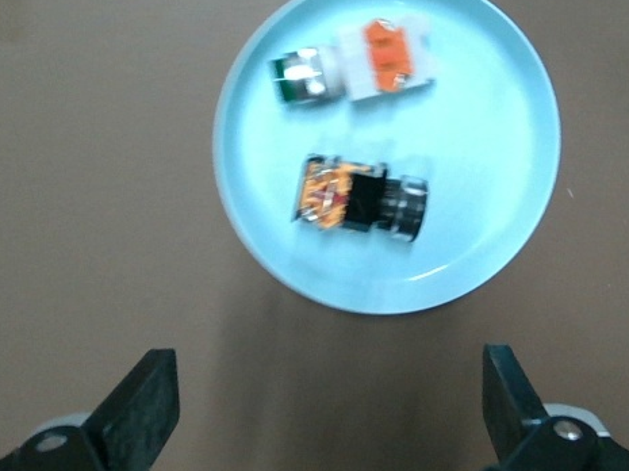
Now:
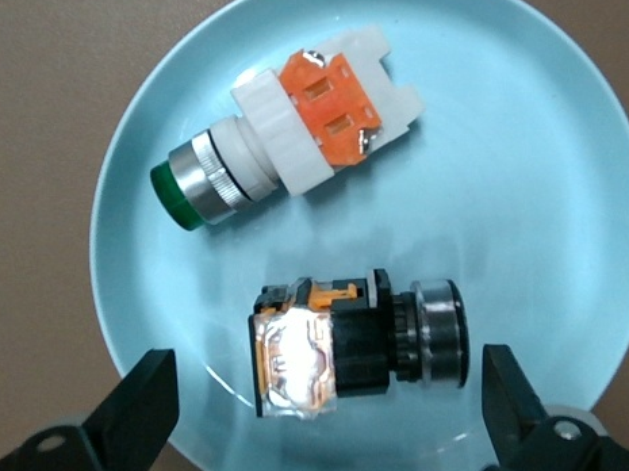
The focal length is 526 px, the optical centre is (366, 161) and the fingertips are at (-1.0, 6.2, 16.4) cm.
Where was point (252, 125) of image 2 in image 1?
[340, 52]
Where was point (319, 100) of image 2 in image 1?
[381, 49]
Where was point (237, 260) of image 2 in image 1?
[301, 131]
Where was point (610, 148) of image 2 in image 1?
[543, 130]
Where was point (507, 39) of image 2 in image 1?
[502, 47]
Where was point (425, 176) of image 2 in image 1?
[427, 114]
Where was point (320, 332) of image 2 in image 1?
[340, 185]
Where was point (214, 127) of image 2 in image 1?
[319, 47]
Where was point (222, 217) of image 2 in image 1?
[307, 100]
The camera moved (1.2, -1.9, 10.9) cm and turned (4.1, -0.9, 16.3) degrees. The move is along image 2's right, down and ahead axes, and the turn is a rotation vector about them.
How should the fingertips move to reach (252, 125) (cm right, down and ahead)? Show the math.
Match in image 1: (340, 52)
Lens distortion: small
Corrected for the turn = (340, 52) rotated by (-4.1, 0.9, -16.3) degrees = (325, 101)
Shift in x = 325 − 252 = 73 px
Pixels from centre = 325 − 366 = -41 px
Depth = (focal length × move right − pixels from centre × move ahead) ÷ shift = (526 × 1.2 − (-41) × 10.9) ÷ 73 = (631.2 − (-446.9)) ÷ 73 = 1078.1 ÷ 73 = 14.8 cm
Right of the camera = (x − centre x) × depth ÷ focal length = (252 − 366) × 14.8 ÷ 526 = -3.2 cm
Down from the camera = (y − centre y) × depth ÷ focal length = (125 − 161) × 14.8 ÷ 526 = -1.0 cm
From the fingertips = (right, down, depth) − fingertips = (-3.2, -1.0, 14.8) − (-1.0, 6.2, 16.4) = (-2.2, -7.2, -1.6) cm
Would the fingertips close on that exact spot? no
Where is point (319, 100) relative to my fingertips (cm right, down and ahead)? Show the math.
Match in image 1: (381, 49)
Lens distortion: small
Corrected for the turn = (381, 49) rotated by (-4.1, 0.9, -16.3) degrees = (363, 86)
Shift in x = 363 − 319 = 44 px
Pixels from centre = 363 − 366 = -3 px
Depth = (focal length × move right − pixels from centre × move ahead) ÷ shift = (526 × 1.2 − (-3) × 10.9) ÷ 44 = (631.2 − (-32.7)) ÷ 44 = 663.9 ÷ 44 = 15.1 cm
Right of the camera = (x − centre x) × depth ÷ focal length = (319 − 366) × 15.1 ÷ 526 = -1.3 cm
Down from the camera = (y − centre y) × depth ÷ focal length = (100 − 161) × 15.1 ÷ 526 = -1.8 cm
From the fingertips = (right, down, depth) − fingertips = (-1.3, -1.8, 15.1) − (-1.0, 6.2, 16.4) = (-0.3, -8.0, -1.3) cm
Would the fingertips close on that exact spot? no
